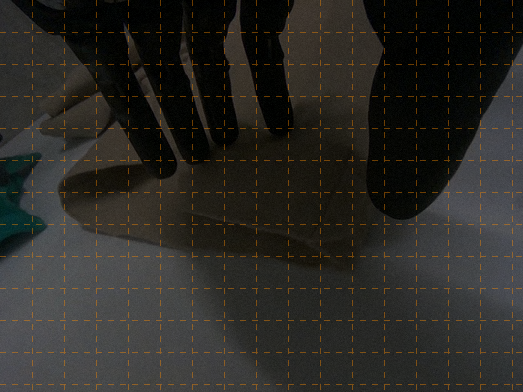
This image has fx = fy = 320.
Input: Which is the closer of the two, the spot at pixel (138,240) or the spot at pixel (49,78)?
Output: The spot at pixel (138,240).
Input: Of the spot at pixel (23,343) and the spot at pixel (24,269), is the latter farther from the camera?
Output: Yes.
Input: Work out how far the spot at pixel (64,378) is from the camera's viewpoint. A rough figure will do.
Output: Approximately 149 millimetres.
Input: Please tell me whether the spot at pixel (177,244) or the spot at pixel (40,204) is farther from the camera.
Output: The spot at pixel (40,204).
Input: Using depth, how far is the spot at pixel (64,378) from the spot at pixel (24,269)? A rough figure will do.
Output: Approximately 110 millimetres.
